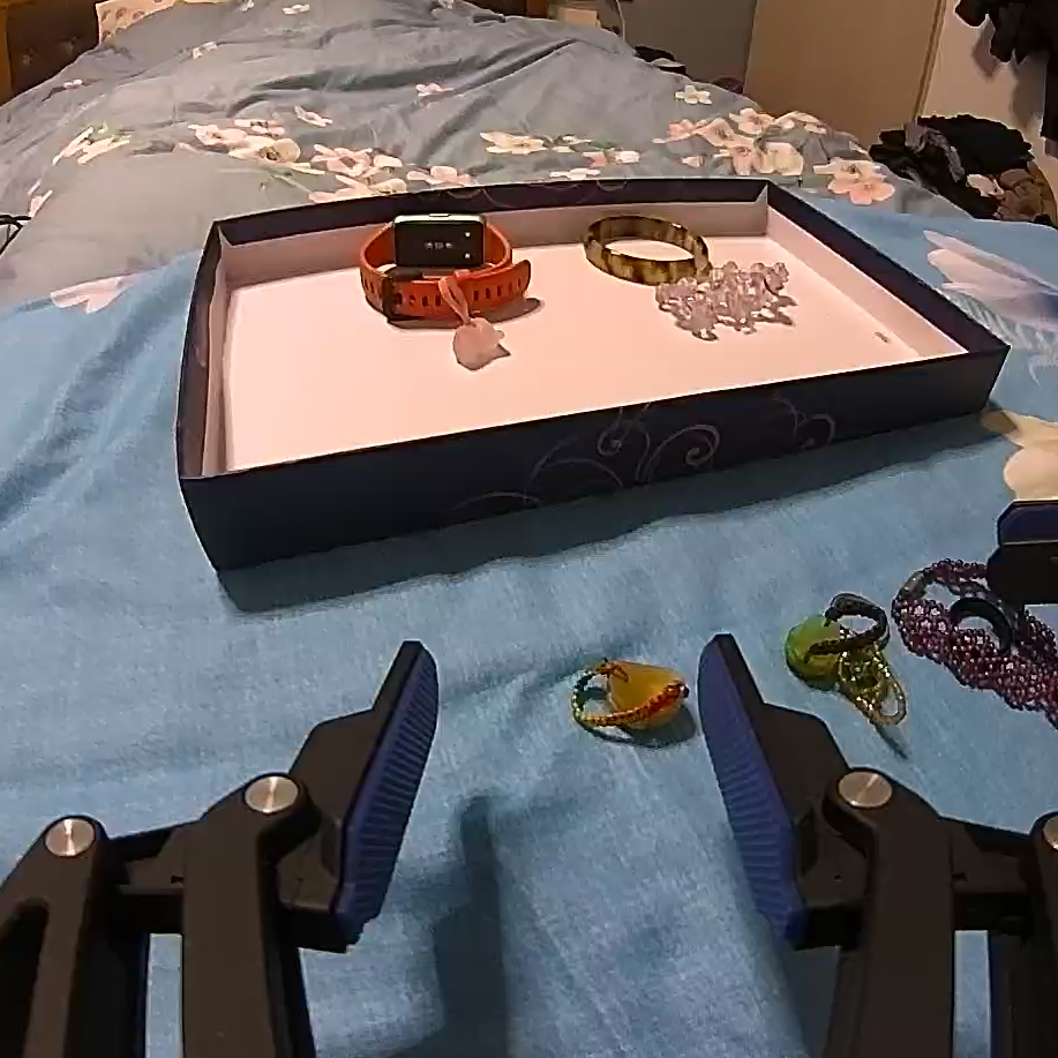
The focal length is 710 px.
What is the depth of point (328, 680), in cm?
15.4
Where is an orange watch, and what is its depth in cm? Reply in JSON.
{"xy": [400, 297], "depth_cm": 26.6}
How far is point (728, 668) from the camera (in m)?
0.108
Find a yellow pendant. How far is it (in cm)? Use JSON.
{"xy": [618, 692], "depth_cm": 15.1}
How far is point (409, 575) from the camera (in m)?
0.181
